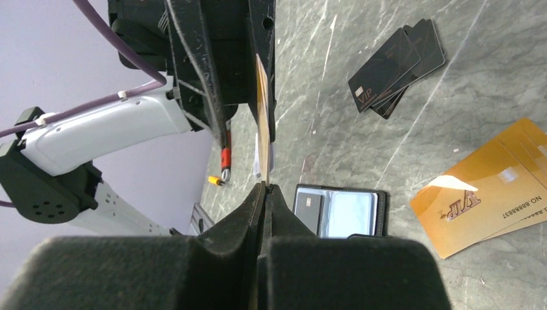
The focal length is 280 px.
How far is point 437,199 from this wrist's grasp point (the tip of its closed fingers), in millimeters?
162

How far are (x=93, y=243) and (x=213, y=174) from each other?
78.2 centimetres

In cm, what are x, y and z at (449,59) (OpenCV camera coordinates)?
(15.2, -8.4, 24.7)

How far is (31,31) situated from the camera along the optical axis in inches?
25.47

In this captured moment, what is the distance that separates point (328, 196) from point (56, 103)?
28.47 inches

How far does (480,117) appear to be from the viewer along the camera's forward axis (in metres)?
0.217

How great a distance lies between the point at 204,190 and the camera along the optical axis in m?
0.840

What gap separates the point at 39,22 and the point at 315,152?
732 millimetres

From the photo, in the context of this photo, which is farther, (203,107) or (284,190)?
(284,190)

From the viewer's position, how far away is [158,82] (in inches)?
12.36

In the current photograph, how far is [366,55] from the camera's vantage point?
1.114ft

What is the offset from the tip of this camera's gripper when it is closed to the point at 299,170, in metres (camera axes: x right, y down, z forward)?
(0.037, 0.007, 0.273)

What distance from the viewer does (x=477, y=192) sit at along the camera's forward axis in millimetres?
207

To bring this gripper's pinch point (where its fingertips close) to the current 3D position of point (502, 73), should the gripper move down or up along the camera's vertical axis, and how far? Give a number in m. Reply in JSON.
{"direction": "up", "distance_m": 0.079}

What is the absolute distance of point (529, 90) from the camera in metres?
0.193

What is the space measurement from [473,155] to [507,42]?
88mm

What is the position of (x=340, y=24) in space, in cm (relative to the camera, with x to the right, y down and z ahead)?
(8.8, -18.5, 39.9)

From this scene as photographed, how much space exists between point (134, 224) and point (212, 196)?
306 mm

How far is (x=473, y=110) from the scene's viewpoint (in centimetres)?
22.2

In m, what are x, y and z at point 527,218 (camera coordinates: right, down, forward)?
(0.162, 0.042, 0.180)

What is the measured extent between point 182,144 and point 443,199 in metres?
0.749

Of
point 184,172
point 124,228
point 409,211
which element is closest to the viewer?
point 409,211

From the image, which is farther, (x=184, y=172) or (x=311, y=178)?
(x=184, y=172)

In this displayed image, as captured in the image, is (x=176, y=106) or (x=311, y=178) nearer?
(x=176, y=106)

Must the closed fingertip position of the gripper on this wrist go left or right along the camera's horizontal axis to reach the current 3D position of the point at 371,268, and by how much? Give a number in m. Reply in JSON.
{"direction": "right", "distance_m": 0.016}

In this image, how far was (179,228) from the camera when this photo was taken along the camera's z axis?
877mm

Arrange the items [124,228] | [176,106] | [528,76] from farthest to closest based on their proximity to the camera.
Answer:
1. [124,228]
2. [176,106]
3. [528,76]
